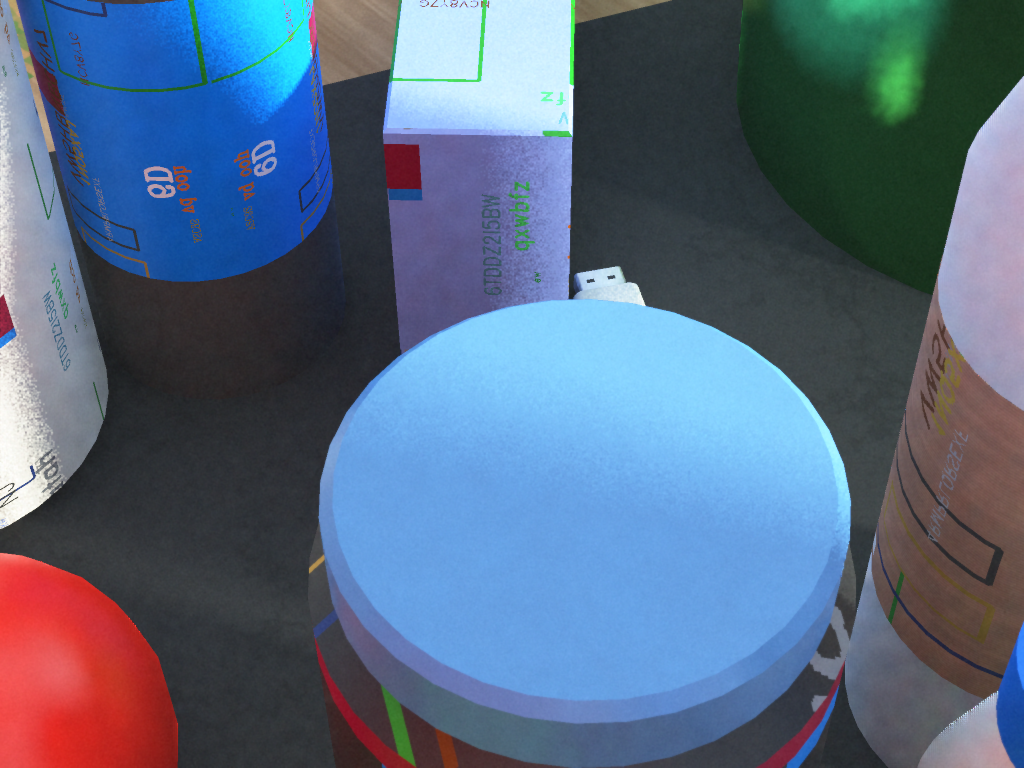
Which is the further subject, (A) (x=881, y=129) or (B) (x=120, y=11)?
(A) (x=881, y=129)

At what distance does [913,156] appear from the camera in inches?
16.66

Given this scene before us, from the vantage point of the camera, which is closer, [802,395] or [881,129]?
[802,395]

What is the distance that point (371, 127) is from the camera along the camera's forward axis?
493 mm

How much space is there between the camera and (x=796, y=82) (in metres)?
0.443

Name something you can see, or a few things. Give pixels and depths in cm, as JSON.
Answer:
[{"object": "jar", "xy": [581, 551], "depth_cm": 23.7}]

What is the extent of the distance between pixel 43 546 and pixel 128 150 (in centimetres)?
9.3

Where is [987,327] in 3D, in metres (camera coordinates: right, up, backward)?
(0.072, 0.009, -0.273)

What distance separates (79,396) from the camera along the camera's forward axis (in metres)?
0.401

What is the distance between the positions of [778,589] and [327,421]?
0.682 feet

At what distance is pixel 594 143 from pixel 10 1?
1.462 meters

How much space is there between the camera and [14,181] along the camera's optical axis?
351 mm

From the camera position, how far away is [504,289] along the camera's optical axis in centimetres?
38.9

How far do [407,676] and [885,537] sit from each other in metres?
0.133

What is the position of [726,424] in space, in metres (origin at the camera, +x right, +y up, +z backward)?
(0.030, -0.006, -0.251)

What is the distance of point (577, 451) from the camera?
0.814 feet

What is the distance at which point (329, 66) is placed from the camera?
1.677ft

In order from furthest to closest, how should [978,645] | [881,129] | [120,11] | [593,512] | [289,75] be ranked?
[881,129]
[289,75]
[120,11]
[978,645]
[593,512]
